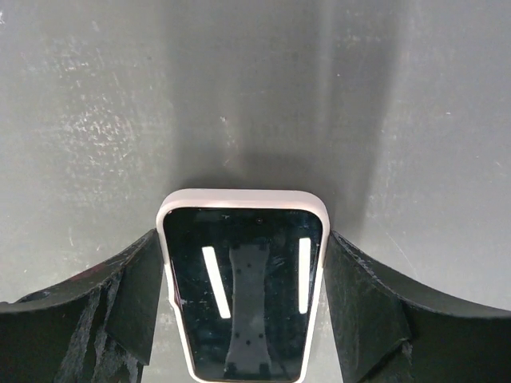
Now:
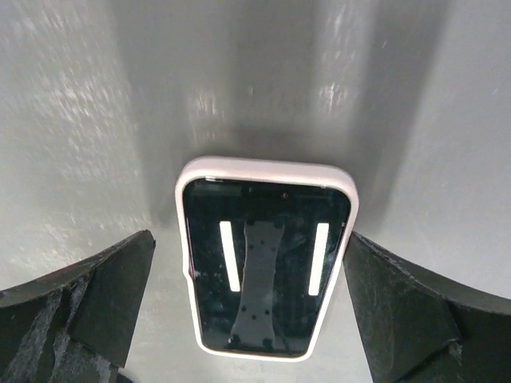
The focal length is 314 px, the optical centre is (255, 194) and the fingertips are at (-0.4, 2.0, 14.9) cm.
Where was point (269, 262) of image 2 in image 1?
[257, 285]
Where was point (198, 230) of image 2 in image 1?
[181, 258]
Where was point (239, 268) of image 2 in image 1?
[227, 293]
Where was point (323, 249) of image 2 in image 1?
[307, 268]
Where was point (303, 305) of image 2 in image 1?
[290, 327]
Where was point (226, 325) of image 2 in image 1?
[217, 353]
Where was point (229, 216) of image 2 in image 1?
[211, 242]
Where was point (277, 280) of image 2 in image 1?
[266, 303]
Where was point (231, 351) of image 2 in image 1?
[226, 380]
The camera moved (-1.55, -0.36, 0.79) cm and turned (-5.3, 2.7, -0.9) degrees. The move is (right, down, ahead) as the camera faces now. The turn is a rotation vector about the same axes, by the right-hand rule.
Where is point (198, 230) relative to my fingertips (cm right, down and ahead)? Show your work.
Same point in image 1: (181, 258)
Lens distortion: small
With the camera's turn undone = (181, 258) rotated by (5.3, -2.7, 0.9) degrees = (166, 228)
Parallax in x = 166 - 198 = -32 px
Pixels from centre = 166 - 255 = -89 px
Depth = (focal length * move right - pixels from centre * move ahead) / parallax = (314 * (-1.55) - (-89) * 0.79) / (-32) = (-486.7 - (-70.31)) / (-32) = -416.39 / (-32) = 13.0 cm
Right of the camera = (x - centre x) * depth / focal length = (198 - 255) * 13.0 / 314 = -2.4 cm
Down from the camera = (y - centre y) * depth / focal length = (230 - 194) * 13.0 / 314 = 1.5 cm
Offset = (right, down, depth) - fingertips = (-2.4, 1.5, 13.0) - (-0.4, 2.0, 14.9) = (-2.0, -0.5, -1.9) cm
If I closed now, would that point be between the fingertips? maybe
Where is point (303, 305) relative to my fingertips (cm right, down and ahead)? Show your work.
Same point in image 1: (290, 327)
Lens distortion: small
With the camera's turn undone = (290, 327) rotated by (5.3, -2.7, 0.9) degrees = (272, 294)
Parallax in x = 272 - 303 = -31 px
Pixels from centre = 272 - 255 = 17 px
Depth = (focal length * move right - pixels from centre * move ahead) / parallax = (314 * (-1.55) - 17 * 0.79) / (-31) = (-486.7 - 13.43) / (-31) = -500.13 / (-31) = 16.1 cm
Right of the camera = (x - centre x) * depth / focal length = (303 - 255) * 16.1 / 314 = 2.5 cm
Down from the camera = (y - centre y) * depth / focal length = (305 - 194) * 16.1 / 314 = 5.7 cm
Offset = (right, down, depth) - fingertips = (2.5, 5.7, 16.1) - (-0.4, 2.0, 14.9) = (2.9, 3.7, 1.2) cm
If I closed now, would that point be between the fingertips? no
